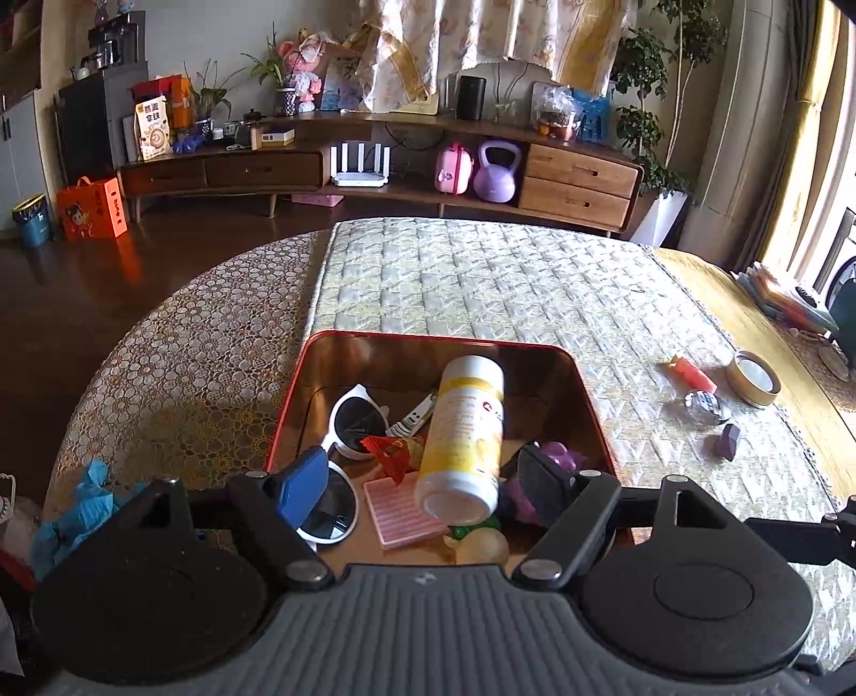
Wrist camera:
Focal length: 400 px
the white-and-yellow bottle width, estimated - 4.3 centimetres
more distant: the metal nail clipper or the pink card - The metal nail clipper
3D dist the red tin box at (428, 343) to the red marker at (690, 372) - 28.0 centimetres
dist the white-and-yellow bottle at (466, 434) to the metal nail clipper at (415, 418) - 5.4 centimetres
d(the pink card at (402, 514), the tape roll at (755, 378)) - 40.8 centimetres
